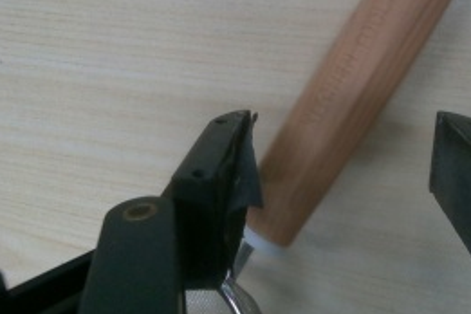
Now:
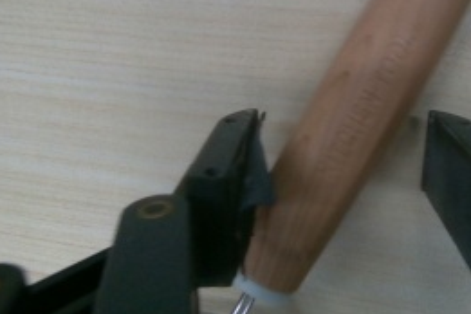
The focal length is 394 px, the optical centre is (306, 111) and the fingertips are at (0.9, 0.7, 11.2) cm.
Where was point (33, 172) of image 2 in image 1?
[84, 155]
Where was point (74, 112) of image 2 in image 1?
[123, 101]
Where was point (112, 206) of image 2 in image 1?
[154, 187]
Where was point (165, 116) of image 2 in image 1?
[205, 105]
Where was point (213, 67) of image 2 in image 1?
[250, 61]
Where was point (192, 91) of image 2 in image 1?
[231, 82]
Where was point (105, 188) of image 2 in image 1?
[148, 171]
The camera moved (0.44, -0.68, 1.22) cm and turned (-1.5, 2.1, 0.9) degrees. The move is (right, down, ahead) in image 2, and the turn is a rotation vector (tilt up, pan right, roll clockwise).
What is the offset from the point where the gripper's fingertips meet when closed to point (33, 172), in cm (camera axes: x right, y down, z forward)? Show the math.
In image 1: (84, 155)
Lens distortion: small
Without the rotation = (84, 155) rotated by (1.5, -2.1, -0.9) degrees = (66, 149)
Parallax in x = 66 - 33 = 33 px
Pixels from centre = 66 - 306 = -240 px
Depth = (focal length * move right - pixels from centre * move ahead) / parallax = (394 * 0.44 - (-240) * 1.22) / 33 = (173.36 - (-292.8)) / 33 = 466.16 / 33 = 14.1 cm
Right of the camera = (x - centre x) * depth / focal length = (33 - 306) * 14.1 / 394 = -9.8 cm
Down from the camera = (y - centre y) * depth / focal length = (172 - 111) * 14.1 / 394 = 2.2 cm
From the fingertips = (right, down, depth) - fingertips = (-9.8, 2.2, 14.1) - (0.9, 0.7, 11.2) = (-10.7, 1.5, 2.9) cm
Between the fingers? no
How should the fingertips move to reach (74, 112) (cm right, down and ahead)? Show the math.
In image 1: (123, 101)
Lens distortion: small
Without the rotation = (123, 101) rotated by (1.5, -2.1, -0.9) degrees = (105, 93)
Parallax in x = 105 - 74 = 31 px
Pixels from centre = 105 - 306 = -201 px
Depth = (focal length * move right - pixels from centre * move ahead) / parallax = (394 * 0.44 - (-201) * 1.22) / 31 = (173.36 - (-245.22)) / 31 = 418.58 / 31 = 13.5 cm
Right of the camera = (x - centre x) * depth / focal length = (74 - 306) * 13.5 / 394 = -7.9 cm
Down from the camera = (y - centre y) * depth / focal length = (112 - 111) * 13.5 / 394 = 0.0 cm
From the fingertips = (right, down, depth) - fingertips = (-7.9, 0.0, 13.5) - (0.9, 0.7, 11.2) = (-8.8, -0.7, 2.3) cm
Between the fingers? no
